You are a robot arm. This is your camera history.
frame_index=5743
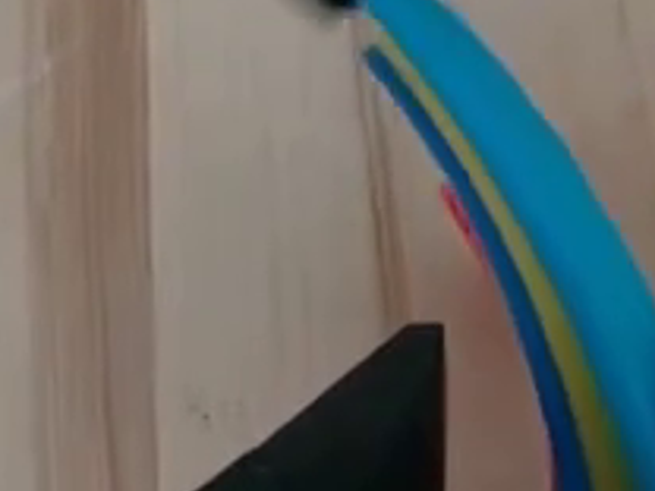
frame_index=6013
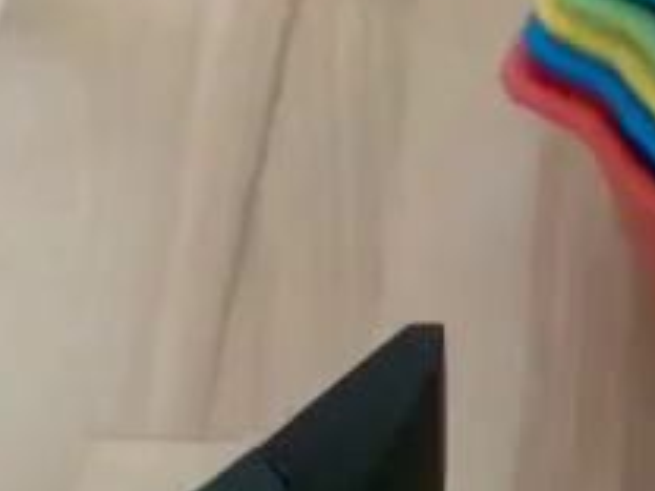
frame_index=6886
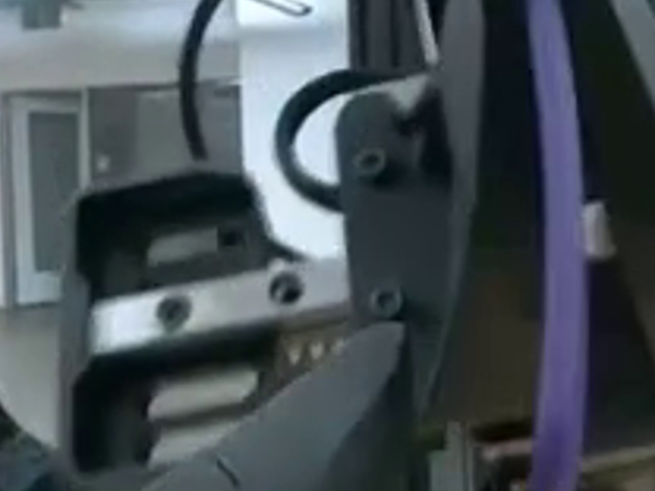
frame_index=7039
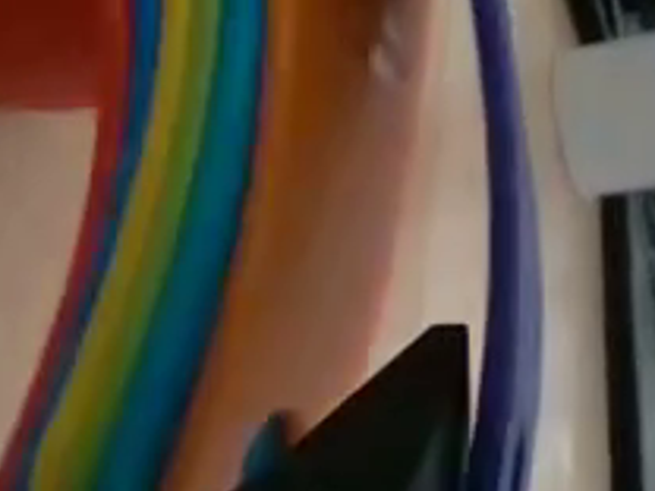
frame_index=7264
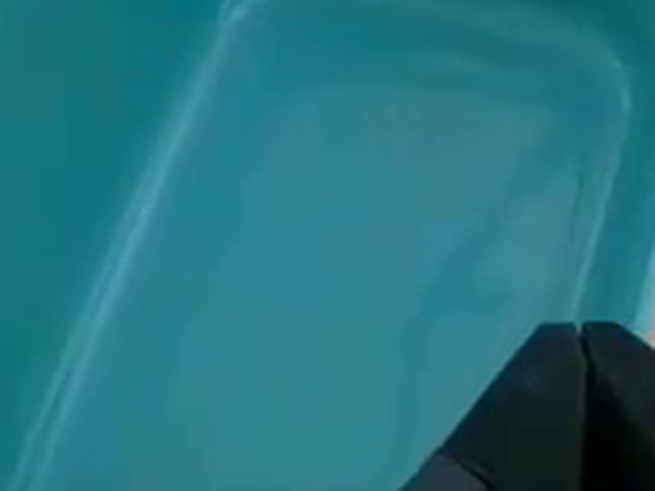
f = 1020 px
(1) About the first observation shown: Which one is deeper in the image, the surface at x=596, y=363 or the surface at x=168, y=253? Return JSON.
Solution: {"value": "surface at x=168, y=253"}
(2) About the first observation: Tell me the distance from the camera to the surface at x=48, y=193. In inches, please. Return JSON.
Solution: {"value_in": 8.0}
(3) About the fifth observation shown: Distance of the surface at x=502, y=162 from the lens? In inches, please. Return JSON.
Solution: {"value_in": 9.8}
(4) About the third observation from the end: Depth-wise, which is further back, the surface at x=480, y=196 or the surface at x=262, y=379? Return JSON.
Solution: {"value": "surface at x=262, y=379"}
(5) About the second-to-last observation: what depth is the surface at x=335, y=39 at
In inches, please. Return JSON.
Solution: {"value_in": 4.5}
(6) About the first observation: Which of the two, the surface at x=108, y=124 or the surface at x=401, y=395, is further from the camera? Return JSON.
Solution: {"value": "surface at x=108, y=124"}
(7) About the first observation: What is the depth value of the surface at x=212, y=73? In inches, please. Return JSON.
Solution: {"value_in": 7.9}
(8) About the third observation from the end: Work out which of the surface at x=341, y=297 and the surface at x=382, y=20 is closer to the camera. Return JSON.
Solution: {"value": "surface at x=341, y=297"}
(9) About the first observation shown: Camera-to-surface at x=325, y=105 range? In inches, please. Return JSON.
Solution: {"value_in": 7.6}
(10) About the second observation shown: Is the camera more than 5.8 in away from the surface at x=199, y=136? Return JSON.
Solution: {"value": true}
